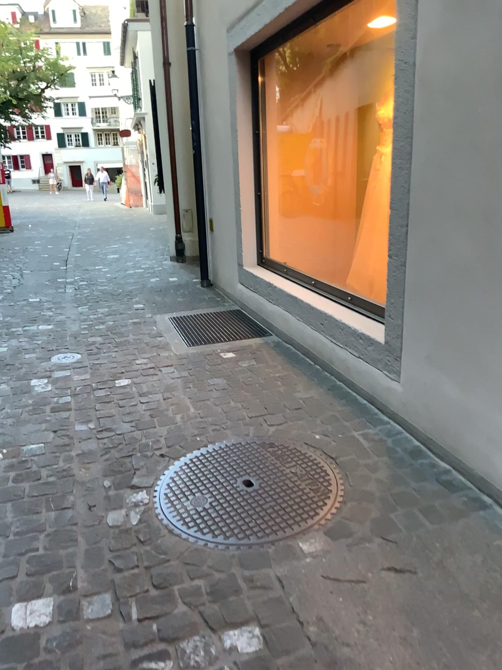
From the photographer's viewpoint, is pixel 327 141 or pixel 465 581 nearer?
pixel 465 581

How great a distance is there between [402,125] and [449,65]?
1.07ft

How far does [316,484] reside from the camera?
2146 mm

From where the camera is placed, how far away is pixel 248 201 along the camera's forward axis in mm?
4668

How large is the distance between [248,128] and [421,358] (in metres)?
2.89

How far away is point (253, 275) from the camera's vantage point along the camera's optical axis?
4.49m

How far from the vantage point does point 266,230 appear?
4.72 metres

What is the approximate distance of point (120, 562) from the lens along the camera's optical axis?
1.77 metres

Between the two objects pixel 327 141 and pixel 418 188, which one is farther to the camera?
pixel 327 141

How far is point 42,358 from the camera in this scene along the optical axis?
3.70 meters

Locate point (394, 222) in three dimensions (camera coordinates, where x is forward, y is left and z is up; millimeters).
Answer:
(2357, -615, 446)

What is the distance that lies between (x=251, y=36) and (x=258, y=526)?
3577 mm

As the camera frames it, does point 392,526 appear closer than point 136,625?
No

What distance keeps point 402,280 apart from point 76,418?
1.73 meters

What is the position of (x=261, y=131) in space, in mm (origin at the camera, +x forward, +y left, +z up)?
(4477, -93, 1584)

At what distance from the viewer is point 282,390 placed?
306cm

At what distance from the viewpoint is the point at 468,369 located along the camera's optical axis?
6.56 ft

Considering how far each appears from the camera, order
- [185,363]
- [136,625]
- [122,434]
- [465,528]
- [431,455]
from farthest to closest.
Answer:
[185,363], [122,434], [431,455], [465,528], [136,625]

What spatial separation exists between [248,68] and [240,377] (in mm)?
2593

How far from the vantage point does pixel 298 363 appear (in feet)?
11.4

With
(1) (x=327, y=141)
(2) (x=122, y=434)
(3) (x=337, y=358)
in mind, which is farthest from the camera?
(1) (x=327, y=141)

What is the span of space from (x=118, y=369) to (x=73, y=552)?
1.74 metres

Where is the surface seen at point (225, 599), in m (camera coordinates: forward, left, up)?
(1.59, 0.07, -0.78)
